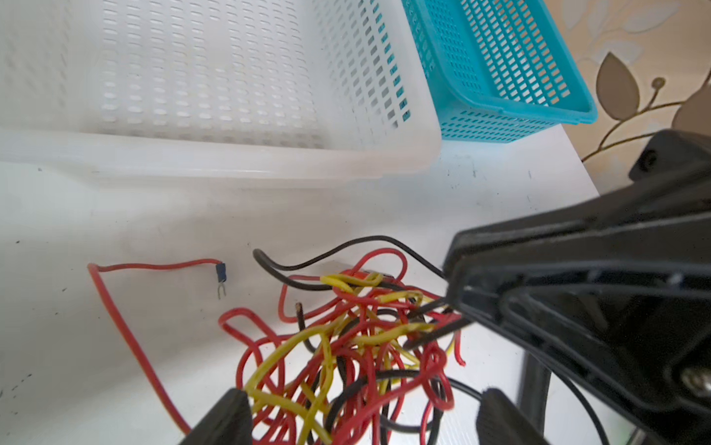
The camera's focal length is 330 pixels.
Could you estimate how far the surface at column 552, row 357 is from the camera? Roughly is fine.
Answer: 9 centimetres
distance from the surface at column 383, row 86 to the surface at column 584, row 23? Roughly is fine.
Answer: 54 centimetres
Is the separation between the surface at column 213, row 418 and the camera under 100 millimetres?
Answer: yes
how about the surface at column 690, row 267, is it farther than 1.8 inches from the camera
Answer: yes
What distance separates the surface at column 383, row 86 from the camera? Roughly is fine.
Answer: 27 centimetres
